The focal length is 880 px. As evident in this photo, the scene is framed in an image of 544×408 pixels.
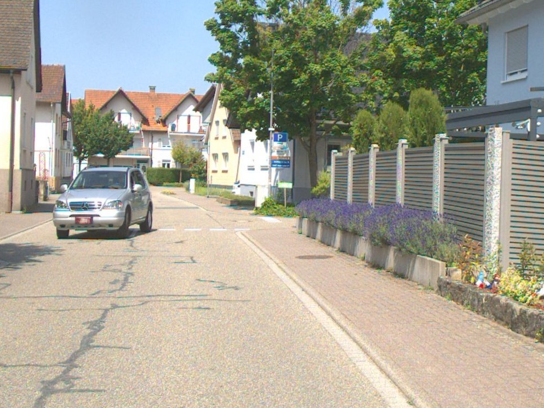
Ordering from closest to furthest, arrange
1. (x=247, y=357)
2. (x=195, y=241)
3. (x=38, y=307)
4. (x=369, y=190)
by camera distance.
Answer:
(x=247, y=357), (x=38, y=307), (x=369, y=190), (x=195, y=241)

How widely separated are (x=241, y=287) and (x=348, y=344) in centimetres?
466

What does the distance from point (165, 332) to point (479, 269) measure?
15.0 ft

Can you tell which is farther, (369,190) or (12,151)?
(12,151)

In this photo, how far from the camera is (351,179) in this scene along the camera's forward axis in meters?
20.8

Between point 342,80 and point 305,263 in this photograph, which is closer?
point 305,263

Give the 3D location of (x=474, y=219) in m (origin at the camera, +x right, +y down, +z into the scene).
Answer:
(2.86, 0.21, 12.54)

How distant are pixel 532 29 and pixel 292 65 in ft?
44.4

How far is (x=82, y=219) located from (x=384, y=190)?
7.89m

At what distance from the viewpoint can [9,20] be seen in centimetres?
3536

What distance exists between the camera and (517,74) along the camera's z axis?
77.4 ft

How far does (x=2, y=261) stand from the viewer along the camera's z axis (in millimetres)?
16531

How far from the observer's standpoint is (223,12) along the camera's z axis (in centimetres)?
3841

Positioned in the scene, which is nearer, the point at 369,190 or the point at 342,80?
the point at 369,190

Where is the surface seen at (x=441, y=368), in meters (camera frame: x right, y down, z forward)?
(1.37, 1.27, 7.22)

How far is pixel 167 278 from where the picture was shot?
546 inches

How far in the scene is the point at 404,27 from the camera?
38885 millimetres

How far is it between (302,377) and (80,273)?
27.4ft

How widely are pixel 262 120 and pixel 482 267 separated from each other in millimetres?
26534

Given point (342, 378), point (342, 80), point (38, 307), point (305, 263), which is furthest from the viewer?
point (342, 80)

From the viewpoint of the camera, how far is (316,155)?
44.8 metres

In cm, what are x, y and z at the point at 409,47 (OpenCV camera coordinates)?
(585, -633, 3751)

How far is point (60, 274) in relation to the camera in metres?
14.5
